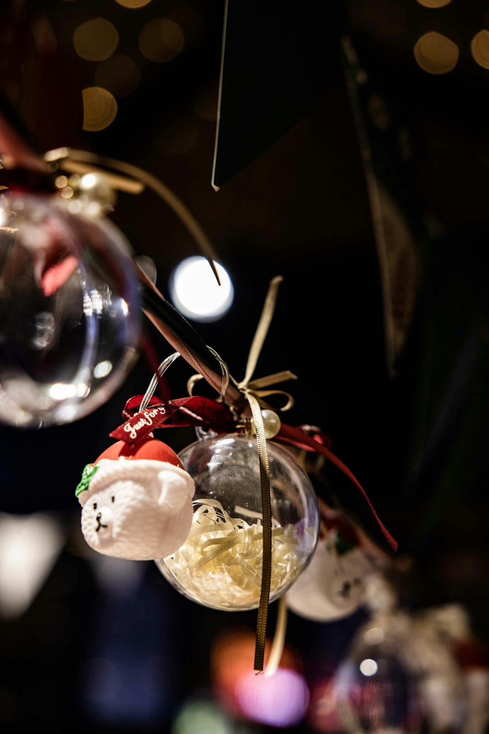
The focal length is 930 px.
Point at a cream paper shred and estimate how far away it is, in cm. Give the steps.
Location: (232, 557)
Edge pixels: (167, 556), (302, 563)
Span in the image = √((302 − 167)² + (563 − 556)²) = 135 px
Actual span ≈ 5.9 cm
Depth = focal length × actual span ÷ span in the image = 930 × 5.9 ÷ 135 = 40.6 cm
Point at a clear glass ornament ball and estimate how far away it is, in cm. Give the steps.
Location: (240, 523)
Edge pixels: (221, 608), (267, 441)
Span in the image = √((267 − 221)² + (608 − 441)²) = 173 px
Actual span ≈ 7.7 cm
Depth = focal length × actual span ÷ span in the image = 930 × 7.7 ÷ 173 = 41.4 cm
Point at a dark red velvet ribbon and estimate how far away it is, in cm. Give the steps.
Location: (222, 423)
Edge pixels: (125, 404), (393, 538)
Span in the image = √((393 − 125)² + (538 − 404)²) = 300 px
Actual span ≈ 13.8 cm
Depth = focal length × actual span ÷ span in the image = 930 × 13.8 ÷ 300 = 42.8 cm
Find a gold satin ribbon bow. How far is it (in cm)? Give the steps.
Location: (254, 404)
Edge pixels: (260, 669), (272, 281)
Span in the image = √((272 − 260)² + (669 − 281)²) = 388 px
Actual span ≈ 18.2 cm
Depth = focal length × actual span ÷ span in the image = 930 × 18.2 ÷ 388 = 43.6 cm
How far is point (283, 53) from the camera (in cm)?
42.1
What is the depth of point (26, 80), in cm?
42.0
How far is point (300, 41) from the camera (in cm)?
43.3
